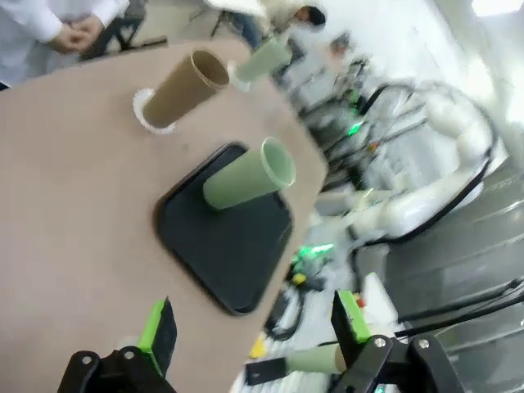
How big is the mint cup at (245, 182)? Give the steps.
Actual size ≈ 17.6 cm
Opposite edges: (210, 206), (290, 154)
Size in pixels = √((290 - 210)² + (206 - 154)²) = 95 px
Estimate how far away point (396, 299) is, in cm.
328.0
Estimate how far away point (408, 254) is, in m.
3.778
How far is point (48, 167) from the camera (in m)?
0.333
